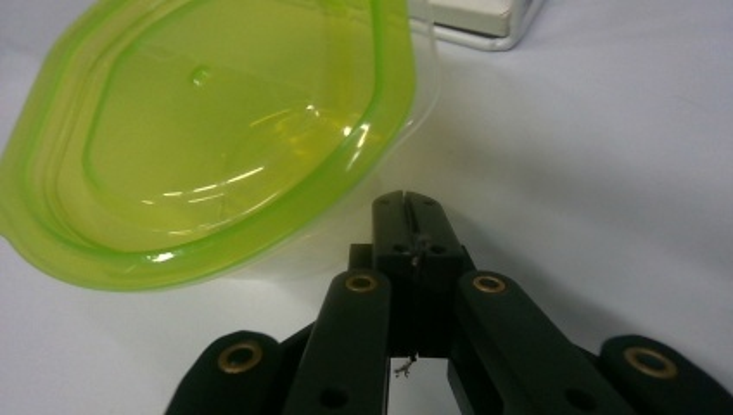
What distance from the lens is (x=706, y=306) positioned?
0.308 ft

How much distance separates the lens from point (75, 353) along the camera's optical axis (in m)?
0.14

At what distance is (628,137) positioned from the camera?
0.12 metres

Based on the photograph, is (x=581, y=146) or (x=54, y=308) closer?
(x=581, y=146)

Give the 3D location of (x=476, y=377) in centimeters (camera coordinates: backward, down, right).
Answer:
(-6.7, 3.0, 2.0)

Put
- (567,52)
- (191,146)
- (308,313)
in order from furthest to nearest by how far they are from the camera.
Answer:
1. (191,146)
2. (567,52)
3. (308,313)

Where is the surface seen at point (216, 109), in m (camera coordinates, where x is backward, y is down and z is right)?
(-0.167, -0.044, -0.066)

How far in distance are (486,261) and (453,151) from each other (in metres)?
0.04

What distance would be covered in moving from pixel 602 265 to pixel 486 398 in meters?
0.06

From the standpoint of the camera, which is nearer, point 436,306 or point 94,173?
point 436,306

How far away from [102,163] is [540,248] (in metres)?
0.19

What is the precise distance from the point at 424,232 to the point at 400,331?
0.072ft

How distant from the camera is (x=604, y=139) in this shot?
0.12 metres

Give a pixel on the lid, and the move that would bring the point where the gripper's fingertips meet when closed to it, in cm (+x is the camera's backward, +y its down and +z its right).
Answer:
[215,147], offset (-4.4, -3.4, -7.1)

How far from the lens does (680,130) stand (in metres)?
0.11

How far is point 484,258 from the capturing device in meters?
0.11

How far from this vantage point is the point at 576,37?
13.5 centimetres

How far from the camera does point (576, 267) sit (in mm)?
105
